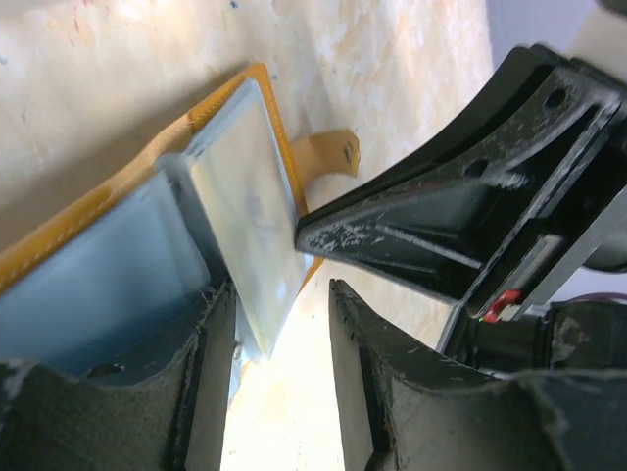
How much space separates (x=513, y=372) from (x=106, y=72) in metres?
0.412

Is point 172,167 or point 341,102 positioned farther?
point 341,102

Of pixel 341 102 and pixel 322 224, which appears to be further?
pixel 341 102

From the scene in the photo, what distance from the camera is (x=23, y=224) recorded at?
10.8 cm

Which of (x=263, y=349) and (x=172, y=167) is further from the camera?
(x=263, y=349)

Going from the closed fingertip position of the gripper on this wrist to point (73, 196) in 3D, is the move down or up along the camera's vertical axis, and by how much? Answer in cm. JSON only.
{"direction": "up", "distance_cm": 3.1}

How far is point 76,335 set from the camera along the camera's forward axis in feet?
0.313

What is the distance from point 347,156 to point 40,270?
14.2 cm

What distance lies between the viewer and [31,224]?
11.0cm

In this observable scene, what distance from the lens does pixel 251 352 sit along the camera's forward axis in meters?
0.164

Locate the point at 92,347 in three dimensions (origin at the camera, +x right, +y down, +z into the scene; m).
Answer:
(-0.054, 0.028, 0.099)

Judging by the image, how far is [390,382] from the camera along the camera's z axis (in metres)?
0.067

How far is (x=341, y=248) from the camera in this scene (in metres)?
0.190

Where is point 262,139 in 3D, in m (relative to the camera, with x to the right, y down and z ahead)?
(-0.020, -0.036, 0.160)

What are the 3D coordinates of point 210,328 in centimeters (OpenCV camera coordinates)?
(-2.5, 2.2, 9.9)

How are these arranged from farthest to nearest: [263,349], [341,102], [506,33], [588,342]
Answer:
[506,33]
[588,342]
[341,102]
[263,349]

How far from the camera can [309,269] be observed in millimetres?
215

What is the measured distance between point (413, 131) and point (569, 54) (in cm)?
15.6

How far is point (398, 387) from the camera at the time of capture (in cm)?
6.2

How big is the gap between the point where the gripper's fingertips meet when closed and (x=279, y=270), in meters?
0.030

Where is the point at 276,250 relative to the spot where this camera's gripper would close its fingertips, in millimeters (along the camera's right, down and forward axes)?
(-4, -13, 26)

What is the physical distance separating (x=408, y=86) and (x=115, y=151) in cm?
24.0

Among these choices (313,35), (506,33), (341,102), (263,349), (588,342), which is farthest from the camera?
(506,33)

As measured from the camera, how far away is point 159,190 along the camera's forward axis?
11.4cm

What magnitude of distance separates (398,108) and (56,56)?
233mm

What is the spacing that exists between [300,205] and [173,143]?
0.271 feet

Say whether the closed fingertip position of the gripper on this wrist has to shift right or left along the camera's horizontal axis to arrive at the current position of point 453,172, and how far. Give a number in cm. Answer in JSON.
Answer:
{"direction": "right", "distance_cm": 6.4}
